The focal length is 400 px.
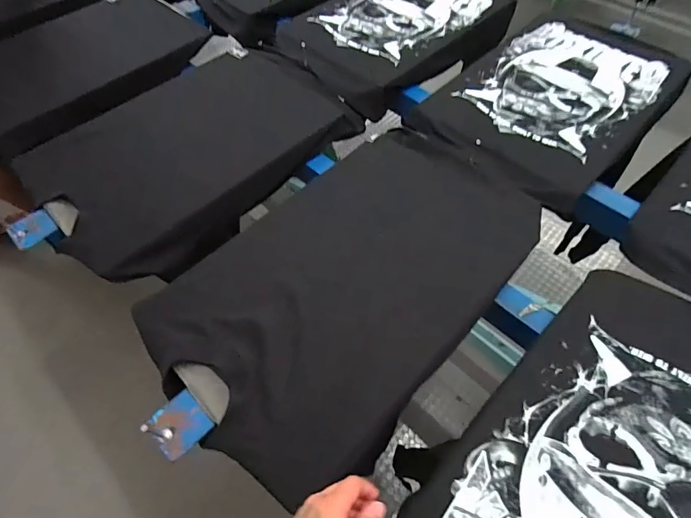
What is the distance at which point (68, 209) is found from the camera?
78.4 cm

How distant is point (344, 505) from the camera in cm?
44.3

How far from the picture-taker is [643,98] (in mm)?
935

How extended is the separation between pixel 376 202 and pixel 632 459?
0.550 m

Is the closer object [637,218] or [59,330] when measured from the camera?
[637,218]

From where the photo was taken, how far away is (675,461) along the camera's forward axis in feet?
1.747

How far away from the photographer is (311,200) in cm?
76.6

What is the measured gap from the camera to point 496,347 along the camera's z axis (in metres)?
1.176

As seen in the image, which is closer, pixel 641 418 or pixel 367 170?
pixel 641 418

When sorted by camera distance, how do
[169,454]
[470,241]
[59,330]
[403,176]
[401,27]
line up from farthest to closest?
1. [59,330]
2. [401,27]
3. [403,176]
4. [470,241]
5. [169,454]

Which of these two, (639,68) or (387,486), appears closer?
(639,68)

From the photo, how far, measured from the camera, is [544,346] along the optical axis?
0.624m

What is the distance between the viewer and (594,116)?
903 mm

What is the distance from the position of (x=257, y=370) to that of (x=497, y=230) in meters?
0.487

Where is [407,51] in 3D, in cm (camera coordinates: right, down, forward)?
(16.1, -54.5, 105.9)

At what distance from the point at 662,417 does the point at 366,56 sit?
978 millimetres

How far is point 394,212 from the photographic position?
2.525 ft

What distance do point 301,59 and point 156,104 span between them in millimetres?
392

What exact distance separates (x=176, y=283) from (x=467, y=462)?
52.6 centimetres

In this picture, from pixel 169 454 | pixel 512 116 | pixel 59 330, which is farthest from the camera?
pixel 59 330

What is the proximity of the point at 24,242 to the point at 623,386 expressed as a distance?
1.042 meters

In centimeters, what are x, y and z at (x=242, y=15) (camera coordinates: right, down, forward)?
(-30.7, -72.5, 120.1)

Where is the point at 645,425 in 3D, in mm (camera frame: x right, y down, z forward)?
(412, 230, 552)
